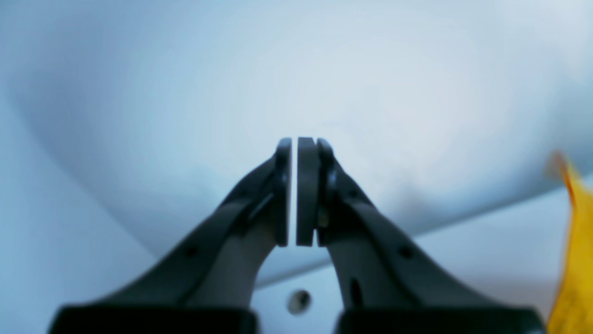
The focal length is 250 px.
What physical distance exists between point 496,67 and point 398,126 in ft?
0.731

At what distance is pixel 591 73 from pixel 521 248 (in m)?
0.403

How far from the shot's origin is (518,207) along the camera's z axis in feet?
1.979

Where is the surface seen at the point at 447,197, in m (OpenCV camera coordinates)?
(0.364, 0.069, 0.622)

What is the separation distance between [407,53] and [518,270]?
0.485 metres

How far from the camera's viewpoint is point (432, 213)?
2.093 ft

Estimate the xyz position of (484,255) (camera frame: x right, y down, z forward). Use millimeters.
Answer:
(403, 189, 549)

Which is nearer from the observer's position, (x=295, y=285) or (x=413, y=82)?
(x=413, y=82)

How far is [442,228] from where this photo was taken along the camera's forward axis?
65.1 cm

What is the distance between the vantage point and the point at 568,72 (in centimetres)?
51.9

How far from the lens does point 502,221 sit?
0.593 metres

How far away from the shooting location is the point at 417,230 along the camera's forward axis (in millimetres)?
660

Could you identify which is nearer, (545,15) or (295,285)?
(545,15)

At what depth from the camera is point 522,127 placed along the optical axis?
0.561 meters

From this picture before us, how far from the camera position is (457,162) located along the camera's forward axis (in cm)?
58.0

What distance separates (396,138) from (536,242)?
1.203 feet

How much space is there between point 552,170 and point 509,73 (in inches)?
11.78

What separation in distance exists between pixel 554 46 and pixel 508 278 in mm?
475

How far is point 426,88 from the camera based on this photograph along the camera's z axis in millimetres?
507

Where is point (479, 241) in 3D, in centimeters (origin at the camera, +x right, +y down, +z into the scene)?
(41.4, 16.8, 57.9)

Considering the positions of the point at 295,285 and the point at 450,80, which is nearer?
the point at 450,80
